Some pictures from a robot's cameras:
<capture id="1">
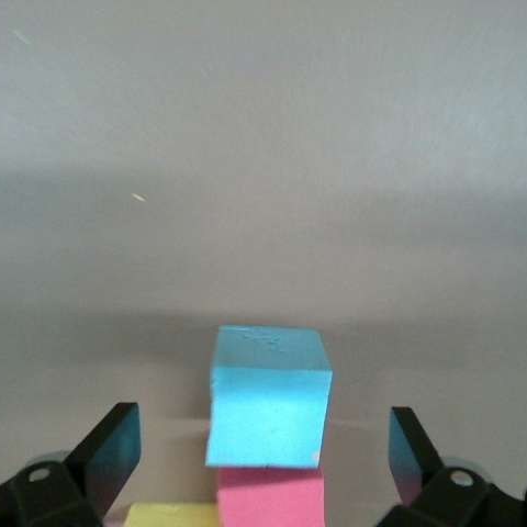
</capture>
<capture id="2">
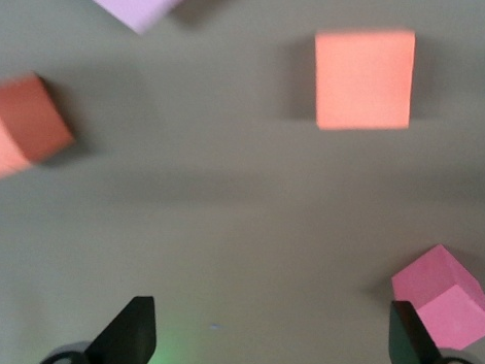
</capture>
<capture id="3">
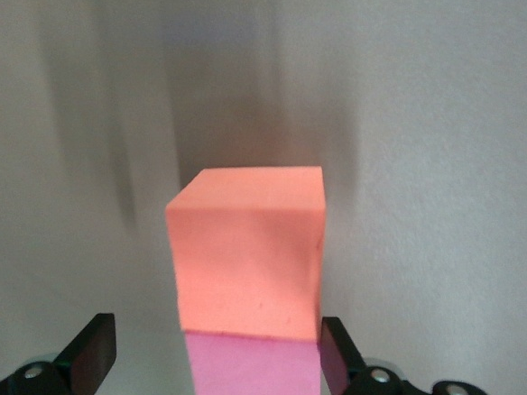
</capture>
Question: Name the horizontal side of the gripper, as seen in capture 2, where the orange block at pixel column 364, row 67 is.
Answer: right

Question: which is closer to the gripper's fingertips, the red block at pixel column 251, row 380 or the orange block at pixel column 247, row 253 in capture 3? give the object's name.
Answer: the red block

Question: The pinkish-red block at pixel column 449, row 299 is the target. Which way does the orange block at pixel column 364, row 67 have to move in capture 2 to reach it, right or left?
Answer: right

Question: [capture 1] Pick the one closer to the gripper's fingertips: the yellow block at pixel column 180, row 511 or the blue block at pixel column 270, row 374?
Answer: the blue block

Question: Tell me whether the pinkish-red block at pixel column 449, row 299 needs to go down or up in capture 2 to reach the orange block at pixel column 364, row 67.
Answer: up

